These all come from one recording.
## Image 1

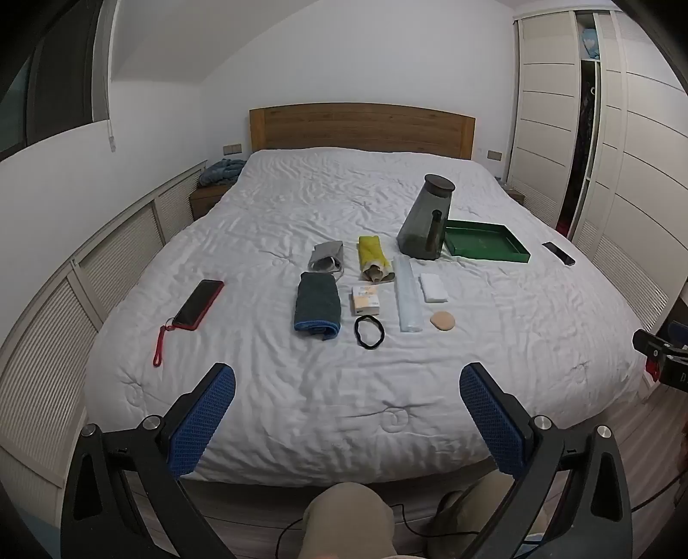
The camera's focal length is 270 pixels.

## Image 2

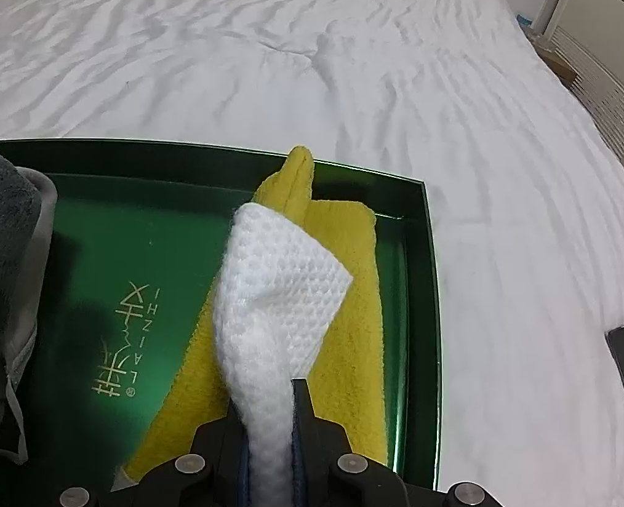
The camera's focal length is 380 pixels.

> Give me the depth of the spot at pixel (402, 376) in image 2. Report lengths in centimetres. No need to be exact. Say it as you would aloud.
twenty-one centimetres
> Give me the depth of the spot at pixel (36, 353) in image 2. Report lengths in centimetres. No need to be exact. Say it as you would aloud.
seventeen centimetres
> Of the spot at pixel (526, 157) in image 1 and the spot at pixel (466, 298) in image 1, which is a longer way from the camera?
the spot at pixel (526, 157) in image 1
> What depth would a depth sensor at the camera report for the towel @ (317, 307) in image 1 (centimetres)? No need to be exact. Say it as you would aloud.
fifty-four centimetres
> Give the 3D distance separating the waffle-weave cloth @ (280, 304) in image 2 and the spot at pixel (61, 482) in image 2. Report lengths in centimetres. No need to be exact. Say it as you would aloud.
fifteen centimetres
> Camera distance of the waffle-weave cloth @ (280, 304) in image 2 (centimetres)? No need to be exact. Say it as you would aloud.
twelve centimetres
